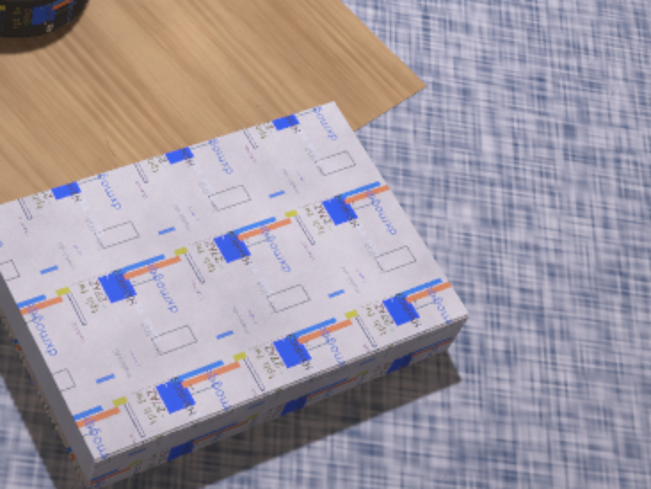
**Question:** What depth does the camera see the book at (210,290) at? Give it in inches.
**Answer:** The book at (210,290) lies at roughly 25.2 in from the camera.

**Question:** The spot at (246,178): more than 12 in from the lens or not?
**Answer:** yep

**Question:** i need the depth for the spot at (137,242)
Give it in inches.
**Answer:** The distance from the camera to the spot at (137,242) is 25.4 in.

